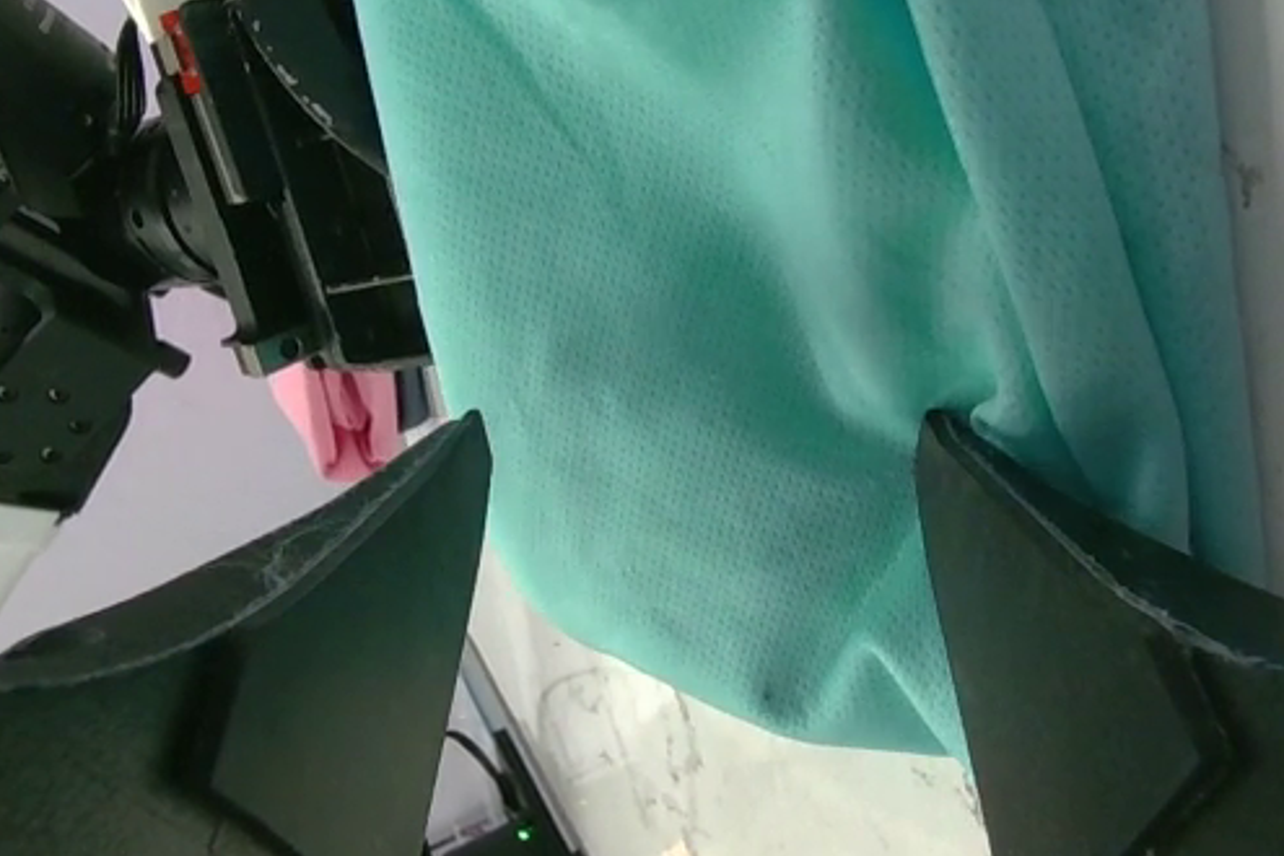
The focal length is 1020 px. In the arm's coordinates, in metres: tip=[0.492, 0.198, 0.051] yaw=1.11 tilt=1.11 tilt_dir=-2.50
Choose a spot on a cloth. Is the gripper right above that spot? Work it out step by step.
Cloth: at (719, 198)
Spot straight below the gripper: (782, 418)
Offset right in the picture ~ -0.014 m
Offset up in the picture ~ 0.031 m
Picture right, in the arm's axes = (cos(yaw), sin(yaw)) = (cos(1.11), sin(1.11)) = (0.445, 0.896)
Picture up, in the arm's axes = (-sin(yaw), cos(yaw)) = (-0.896, 0.445)
Move = offset right * picture right + offset up * picture up = -0.014 * (0.445, 0.896) + 0.031 * (-0.896, 0.445) = (-0.034, 0.001) m
Goal = tip + move = (0.492, 0.198) + (-0.034, 0.001) = (0.458, 0.199) m
Length of the move = sqrt((-0.034)**2 + 0.001**2) = 0.034 m
Lined up (within 0.02 m)? 0.034 >= 0.02, so no
